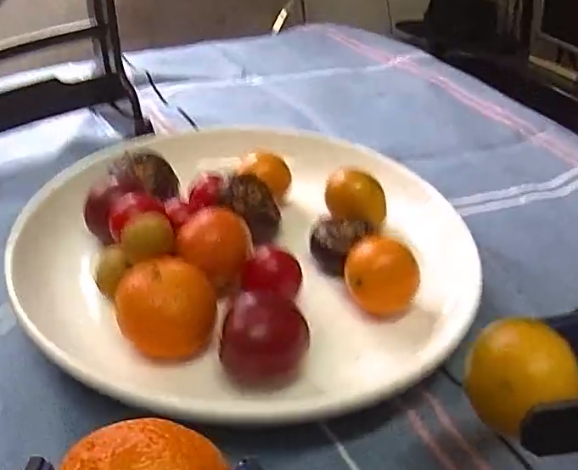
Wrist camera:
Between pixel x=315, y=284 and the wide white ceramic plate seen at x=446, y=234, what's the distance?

0.086 meters

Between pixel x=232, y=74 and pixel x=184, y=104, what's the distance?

0.115 meters

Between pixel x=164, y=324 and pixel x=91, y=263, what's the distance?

0.095 meters

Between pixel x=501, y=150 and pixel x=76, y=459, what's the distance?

0.481 meters

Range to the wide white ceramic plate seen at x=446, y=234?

0.302 meters

